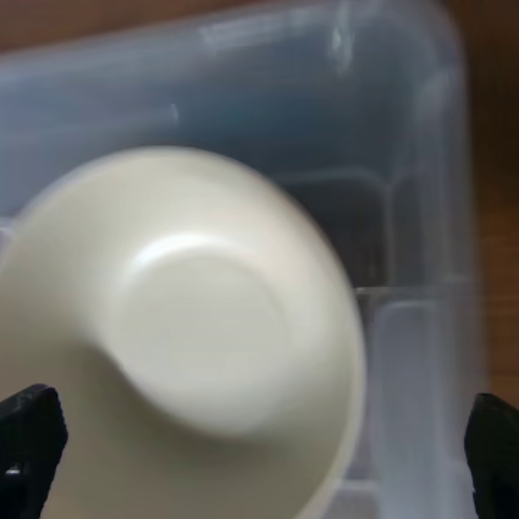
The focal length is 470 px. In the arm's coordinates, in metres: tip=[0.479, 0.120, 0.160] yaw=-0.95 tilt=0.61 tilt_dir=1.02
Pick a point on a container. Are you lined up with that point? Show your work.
Container: pixel (309, 87)
Where the gripper would land if it went straight down: (324, 372)
Error right in the picture ≈ 0.000 m
Error up in the picture ≈ 0.110 m
Picture right, in the arm's axes = (cos(yaw), sin(yaw)) = (cos(-0.95), sin(-0.95)) = (0.582, -0.813)
Picture up, in the arm's axes = (-sin(yaw), cos(yaw)) = (0.813, 0.582)
Move = error right · picture right + error up · picture up = 0.000 · (0.582, -0.813) + 0.110 · (0.813, 0.582) = (0.089, 0.064) m
Target = tip + move = (0.479, 0.120) + (0.089, 0.064) = (0.568, 0.184) m
Length of the move = √(0.089² + 0.064²) = 0.110 m
Lined up (within 0.02 m)? 0.110 ≥ 0.02, so no
